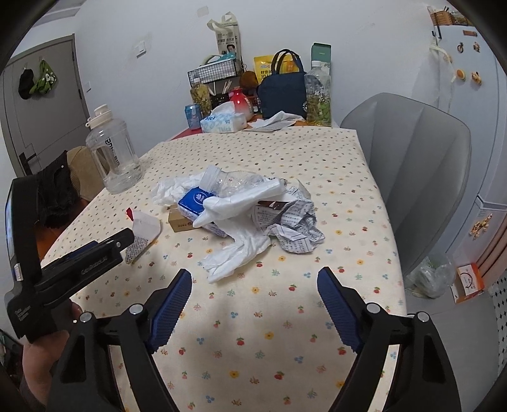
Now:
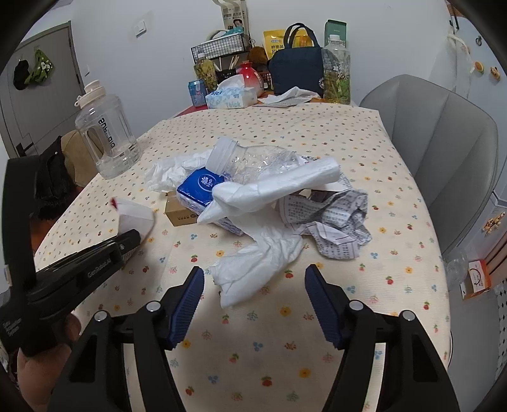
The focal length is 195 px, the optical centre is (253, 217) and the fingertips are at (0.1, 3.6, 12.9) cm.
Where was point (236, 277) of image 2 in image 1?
[219, 263]
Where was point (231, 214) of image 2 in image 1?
[215, 218]
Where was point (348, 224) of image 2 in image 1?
[301, 225]
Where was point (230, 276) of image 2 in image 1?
[215, 263]
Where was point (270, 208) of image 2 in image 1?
[246, 217]
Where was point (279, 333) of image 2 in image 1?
[250, 305]
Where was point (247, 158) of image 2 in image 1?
[227, 180]
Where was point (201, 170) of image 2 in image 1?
[196, 188]
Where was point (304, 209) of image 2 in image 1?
[268, 216]
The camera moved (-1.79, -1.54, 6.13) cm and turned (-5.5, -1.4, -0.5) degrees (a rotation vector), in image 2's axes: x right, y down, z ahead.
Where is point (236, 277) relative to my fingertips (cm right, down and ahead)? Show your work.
Match in image 1: (219, 263)
Lens distortion: small
With the camera's turn undone = (219, 263) rotated by (5.5, 1.4, 0.5) degrees = (224, 243)
Disparity in y = 243 − 277 = -34 px
Pixels from centre = 243 − 217 = 26 px
Depth = (focal length × move down − pixels from centre × move ahead) / disparity = (195 × (-1.54) − 26 × 6.13) / (-34) = (-300.3 − 159.38) / (-34) = -459.68 / (-34) = 13.5 cm
Right of the camera = (x − centre x) × depth / focal length = (236 − 253) × 13.5 / 195 = -1.2 cm
Down from the camera = (y − centre y) × depth / focal length = (277 − 217) × 13.5 / 195 = 4.2 cm
Offset = (right, down, depth) − fingertips = (-1.2, 4.2, 13.5) − (0.1, 3.6, 12.9) = (-1.3, 0.6, 0.6) cm
If I closed now, would that point be between the fingertips? yes
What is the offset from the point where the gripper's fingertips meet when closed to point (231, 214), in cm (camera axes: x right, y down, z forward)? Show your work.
Match in image 1: (215, 218)
Lens distortion: small
With the camera's turn undone = (215, 218) rotated by (5.5, 1.4, 0.5) degrees = (220, 199)
Disparity in y = 199 − 214 = -15 px
Pixels from centre = 199 − 217 = -18 px
Depth = (focal length × move down − pixels from centre × move ahead) / disparity = (195 × (-1.54) − (-18) × 6.13) / (-15) = (-300.3 − (-110.34)) / (-15) = -189.96 / (-15) = 12.7 cm
Right of the camera = (x − centre x) × depth / focal length = (231 − 253) × 12.7 / 195 = -1.4 cm
Down from the camera = (y − centre y) × depth / focal length = (214 − 217) × 12.7 / 195 = -0.2 cm
Offset = (right, down, depth) − fingertips = (-1.4, -0.2, 12.7) − (0.1, 3.6, 12.9) = (-1.5, -3.8, -0.2) cm
If I closed now, would that point be between the fingertips? no
